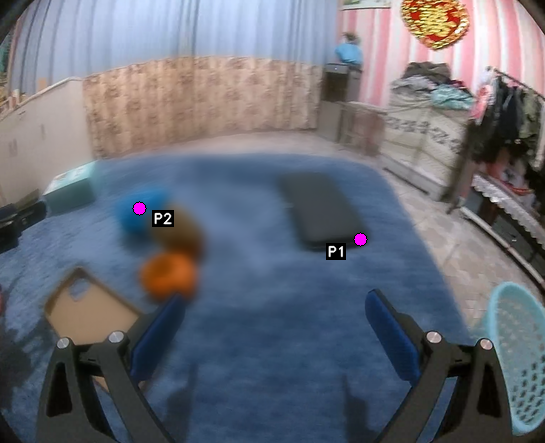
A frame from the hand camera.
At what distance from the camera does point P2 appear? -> 20.5 centimeters
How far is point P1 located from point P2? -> 24.5 centimeters
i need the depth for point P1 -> 23.3 centimeters
